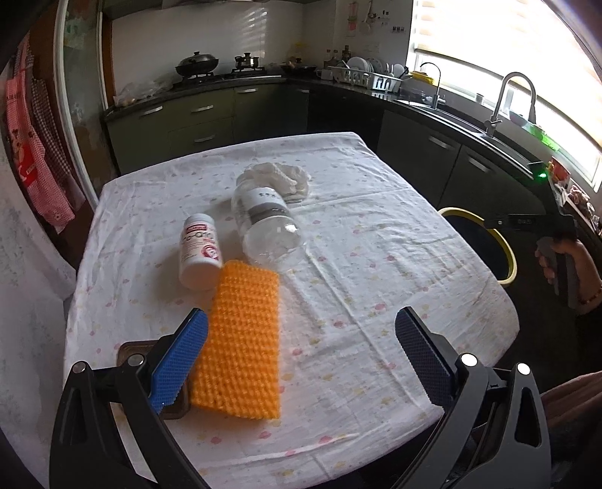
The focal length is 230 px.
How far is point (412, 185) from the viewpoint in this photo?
900 mm

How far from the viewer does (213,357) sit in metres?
0.156

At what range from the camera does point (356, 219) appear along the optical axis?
0.324 m

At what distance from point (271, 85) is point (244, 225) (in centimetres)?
153.2

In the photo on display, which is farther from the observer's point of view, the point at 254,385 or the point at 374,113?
the point at 374,113

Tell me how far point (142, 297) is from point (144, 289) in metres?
0.011

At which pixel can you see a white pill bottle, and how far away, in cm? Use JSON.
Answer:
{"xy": [199, 249], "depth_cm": 20.9}

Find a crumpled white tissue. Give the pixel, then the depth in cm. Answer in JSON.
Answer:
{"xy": [278, 176], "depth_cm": 29.9}

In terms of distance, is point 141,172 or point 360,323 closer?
point 360,323

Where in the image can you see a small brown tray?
[131, 350]

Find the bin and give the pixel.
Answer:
(504, 245)

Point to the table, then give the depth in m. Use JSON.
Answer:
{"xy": [376, 233], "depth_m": 0.305}

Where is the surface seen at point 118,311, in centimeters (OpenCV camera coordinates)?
(-20.3, 7.2, 19.7)

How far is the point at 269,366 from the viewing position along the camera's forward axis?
161 mm

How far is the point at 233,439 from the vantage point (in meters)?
0.132

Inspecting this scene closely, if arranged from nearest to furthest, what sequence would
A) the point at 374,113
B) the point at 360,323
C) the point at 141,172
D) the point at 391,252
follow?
the point at 360,323 < the point at 391,252 < the point at 141,172 < the point at 374,113

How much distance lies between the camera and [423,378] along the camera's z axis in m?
0.072

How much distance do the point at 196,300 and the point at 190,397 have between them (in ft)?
0.344

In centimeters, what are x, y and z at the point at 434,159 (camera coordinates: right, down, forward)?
(54.0, -35.1, 75.6)

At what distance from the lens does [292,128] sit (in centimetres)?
152.6

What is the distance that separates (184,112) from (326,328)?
1.502 m

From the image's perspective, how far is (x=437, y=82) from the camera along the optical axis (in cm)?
93.8

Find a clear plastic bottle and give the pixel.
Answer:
(269, 225)
